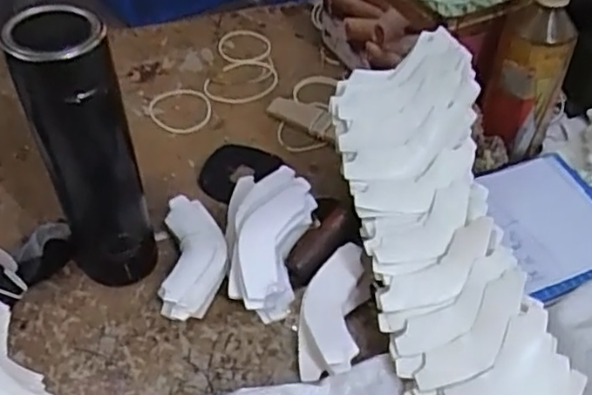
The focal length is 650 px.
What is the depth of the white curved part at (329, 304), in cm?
53.5
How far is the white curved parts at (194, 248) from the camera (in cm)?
56.9
